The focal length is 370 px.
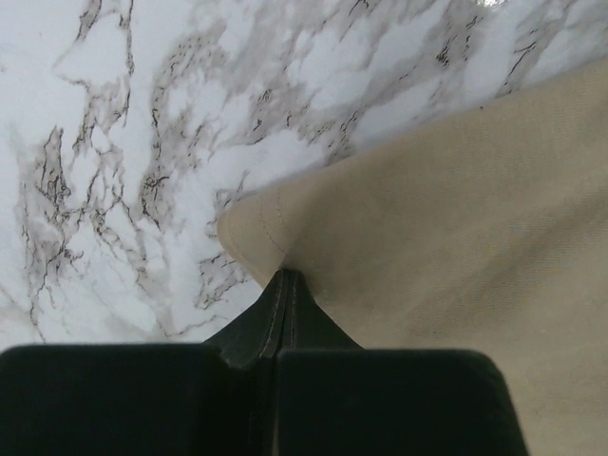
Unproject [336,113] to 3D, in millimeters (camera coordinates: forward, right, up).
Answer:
(125, 10, 40)

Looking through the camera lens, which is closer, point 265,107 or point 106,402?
point 106,402

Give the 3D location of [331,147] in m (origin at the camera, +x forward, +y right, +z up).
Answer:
(0.130, 0.009, 0.030)

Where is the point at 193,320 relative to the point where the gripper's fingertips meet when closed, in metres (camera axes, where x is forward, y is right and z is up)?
(0.037, -0.050, -0.025)

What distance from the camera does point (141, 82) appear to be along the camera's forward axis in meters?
0.141

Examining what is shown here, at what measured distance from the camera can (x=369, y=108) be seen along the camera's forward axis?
0.398 ft

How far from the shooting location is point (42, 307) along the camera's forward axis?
8.63 inches

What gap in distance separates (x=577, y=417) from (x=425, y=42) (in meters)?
0.146

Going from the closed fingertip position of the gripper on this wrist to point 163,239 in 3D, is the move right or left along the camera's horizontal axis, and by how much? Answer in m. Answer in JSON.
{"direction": "left", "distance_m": 0.059}

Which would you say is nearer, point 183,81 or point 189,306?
point 183,81

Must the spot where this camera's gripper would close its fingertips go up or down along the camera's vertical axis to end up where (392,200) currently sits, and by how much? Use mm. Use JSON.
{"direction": "up", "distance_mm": 30}

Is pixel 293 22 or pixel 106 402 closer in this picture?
pixel 106 402

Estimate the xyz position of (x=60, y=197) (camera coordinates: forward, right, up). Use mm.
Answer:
(178, -119, 17)

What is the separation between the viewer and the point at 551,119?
0.339ft

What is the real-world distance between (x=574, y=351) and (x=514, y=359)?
0.019m

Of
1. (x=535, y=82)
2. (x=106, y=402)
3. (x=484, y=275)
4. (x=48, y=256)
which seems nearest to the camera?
(x=106, y=402)

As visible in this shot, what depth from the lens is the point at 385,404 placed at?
3.0 centimetres

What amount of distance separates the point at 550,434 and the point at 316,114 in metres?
0.153

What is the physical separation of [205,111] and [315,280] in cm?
7.7

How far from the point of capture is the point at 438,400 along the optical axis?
0.099ft

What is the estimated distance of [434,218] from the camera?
125 mm

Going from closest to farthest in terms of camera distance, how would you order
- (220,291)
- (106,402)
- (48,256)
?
(106,402) < (220,291) < (48,256)

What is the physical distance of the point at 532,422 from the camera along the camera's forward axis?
0.478 ft

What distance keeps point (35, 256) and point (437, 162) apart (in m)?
0.210

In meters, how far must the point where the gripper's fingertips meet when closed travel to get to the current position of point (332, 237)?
0.025

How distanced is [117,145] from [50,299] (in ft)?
0.384

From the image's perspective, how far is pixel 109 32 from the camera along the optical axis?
0.136 m
